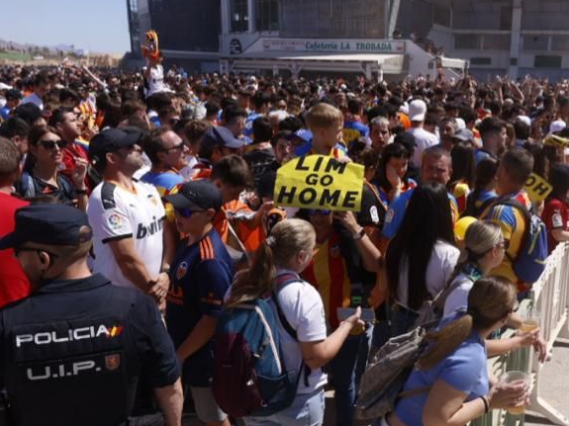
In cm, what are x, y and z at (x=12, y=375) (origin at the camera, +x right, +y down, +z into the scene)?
(-97, 58, 223)

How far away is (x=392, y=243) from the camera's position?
401 centimetres

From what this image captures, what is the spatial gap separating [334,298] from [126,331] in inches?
79.6

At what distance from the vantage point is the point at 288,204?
3799 mm

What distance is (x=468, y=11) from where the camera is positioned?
54045 millimetres

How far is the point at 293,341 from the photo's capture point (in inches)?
121

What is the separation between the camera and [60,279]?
2.31 meters

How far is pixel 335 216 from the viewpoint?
3.97 m

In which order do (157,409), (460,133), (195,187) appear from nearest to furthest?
(157,409), (195,187), (460,133)

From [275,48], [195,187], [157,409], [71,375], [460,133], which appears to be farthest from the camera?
[275,48]

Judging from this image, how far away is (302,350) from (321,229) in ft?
3.59

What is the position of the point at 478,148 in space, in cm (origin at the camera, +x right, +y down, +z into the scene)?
(194, -64, 666)

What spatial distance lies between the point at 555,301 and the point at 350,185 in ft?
9.08

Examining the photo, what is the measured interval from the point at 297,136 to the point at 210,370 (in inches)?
130

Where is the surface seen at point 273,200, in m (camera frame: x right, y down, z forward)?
(-0.07, -0.08, 4.08)

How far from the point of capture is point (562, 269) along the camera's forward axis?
5.84 m

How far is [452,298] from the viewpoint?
3290 mm

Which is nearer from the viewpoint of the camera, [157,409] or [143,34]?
[157,409]

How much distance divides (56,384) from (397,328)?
2.76 m

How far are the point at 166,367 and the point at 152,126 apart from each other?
19.3 ft

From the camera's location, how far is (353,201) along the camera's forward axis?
379cm

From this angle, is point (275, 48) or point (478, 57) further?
point (478, 57)
